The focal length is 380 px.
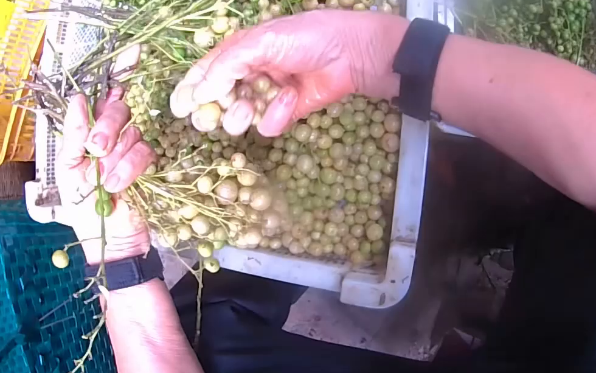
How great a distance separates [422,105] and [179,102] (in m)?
0.160

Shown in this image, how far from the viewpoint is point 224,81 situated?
228 millimetres

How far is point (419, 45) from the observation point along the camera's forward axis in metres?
0.205

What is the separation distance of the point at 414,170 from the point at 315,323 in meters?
0.513

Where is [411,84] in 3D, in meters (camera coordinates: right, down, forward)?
(0.070, -0.064, 0.218)

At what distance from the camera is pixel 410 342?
0.659 meters

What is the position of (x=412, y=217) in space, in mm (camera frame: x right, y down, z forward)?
(103, 27, 324)

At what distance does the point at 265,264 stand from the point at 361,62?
0.228m

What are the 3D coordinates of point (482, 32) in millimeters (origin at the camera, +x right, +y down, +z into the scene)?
(248, -212, 433)

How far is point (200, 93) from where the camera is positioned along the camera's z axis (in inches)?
9.11

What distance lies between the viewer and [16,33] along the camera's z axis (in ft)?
2.592

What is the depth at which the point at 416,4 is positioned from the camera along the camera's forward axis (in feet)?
0.975

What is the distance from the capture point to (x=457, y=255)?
2.078 ft

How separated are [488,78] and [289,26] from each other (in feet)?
0.401

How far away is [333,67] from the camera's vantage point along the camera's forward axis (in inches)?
9.42

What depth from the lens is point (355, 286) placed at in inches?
12.66

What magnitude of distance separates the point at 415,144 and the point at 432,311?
17.94 inches

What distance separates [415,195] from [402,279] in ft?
0.246
